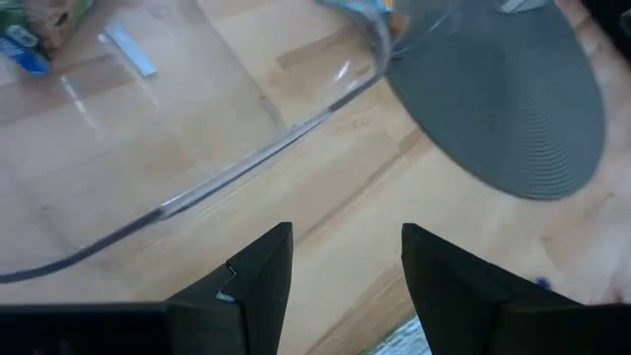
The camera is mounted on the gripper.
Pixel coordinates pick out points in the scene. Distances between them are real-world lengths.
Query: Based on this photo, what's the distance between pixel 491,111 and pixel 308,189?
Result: About 22.8 cm.
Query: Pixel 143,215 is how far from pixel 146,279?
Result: It comes to 3.5 cm.
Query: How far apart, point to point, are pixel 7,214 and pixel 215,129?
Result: Estimated: 11.3 cm.
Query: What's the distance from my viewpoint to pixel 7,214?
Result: 15.5 cm.
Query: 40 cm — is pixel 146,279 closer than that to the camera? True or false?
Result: True
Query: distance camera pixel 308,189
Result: I'd estimate 22.3 cm.
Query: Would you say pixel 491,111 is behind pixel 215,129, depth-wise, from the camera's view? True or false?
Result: True
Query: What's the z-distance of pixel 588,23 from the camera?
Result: Looks like 49.1 cm.
